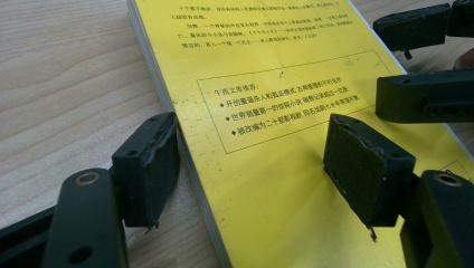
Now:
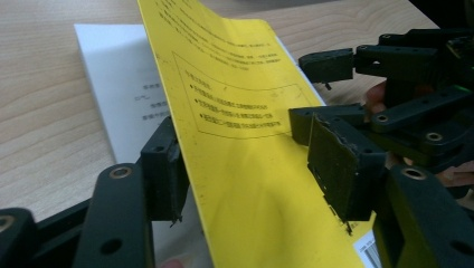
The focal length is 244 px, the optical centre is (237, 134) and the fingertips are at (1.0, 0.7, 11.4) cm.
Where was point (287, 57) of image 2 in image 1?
[360, 19]
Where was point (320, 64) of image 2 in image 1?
[401, 27]
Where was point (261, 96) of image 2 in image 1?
[332, 67]
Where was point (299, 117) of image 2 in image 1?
[393, 86]
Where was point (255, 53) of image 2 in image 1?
[323, 14]
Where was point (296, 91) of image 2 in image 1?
[379, 57]
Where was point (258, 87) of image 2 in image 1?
[329, 56]
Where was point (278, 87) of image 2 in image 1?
[355, 53]
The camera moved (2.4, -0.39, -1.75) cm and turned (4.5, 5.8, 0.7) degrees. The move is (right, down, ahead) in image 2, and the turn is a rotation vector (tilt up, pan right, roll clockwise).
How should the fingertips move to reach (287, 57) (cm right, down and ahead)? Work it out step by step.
Same point in image 1: (360, 19)
Lens distortion: small
With the camera's turn undone = (360, 19) rotated by (-4.5, -5.8, -0.7) degrees = (326, 45)
Shift in x = 326 - 287 = 39 px
Pixels from centre = 326 - 237 = 89 px
Depth = (focal length · move right - pixels from centre · move ahead) / shift = (244 · 2.4 - 89 · (-1.75)) / 39 = (585.6 - (-155.75)) / 39 = 741.35 / 39 = 19.0 cm
Right of the camera = (x - centre x) · depth / focal length = (287 - 237) · 19.0 / 244 = 3.9 cm
Down from the camera = (y - centre y) · depth / focal length = (57 - 134) · 19.0 / 244 = -6.0 cm
From the fingertips = (right, down, depth) - fingertips = (3.9, -6.0, 19.0) - (1.0, 0.7, 11.4) = (2.9, -6.7, 7.6) cm
Between the fingers? no
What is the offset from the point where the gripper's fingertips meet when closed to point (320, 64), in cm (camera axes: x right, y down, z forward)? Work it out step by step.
Same point in image 1: (401, 27)
Lens distortion: small
With the camera's turn undone = (401, 27) rotated by (-4.5, -5.8, -0.7) degrees = (362, 53)
Shift in x = 362 - 320 = 42 px
Pixels from centre = 362 - 237 = 125 px
Depth = (focal length · move right - pixels from centre · move ahead) / shift = (244 · 2.4 - 125 · (-1.75)) / 42 = (585.6 - (-218.75)) / 42 = 804.35 / 42 = 19.2 cm
Right of the camera = (x - centre x) · depth / focal length = (320 - 237) · 19.2 / 244 = 6.5 cm
Down from the camera = (y - centre y) · depth / focal length = (64 - 134) · 19.2 / 244 = -5.5 cm
From the fingertips = (right, down, depth) - fingertips = (6.5, -5.5, 19.2) - (1.0, 0.7, 11.4) = (5.5, -6.2, 7.8) cm
Between the fingers? no
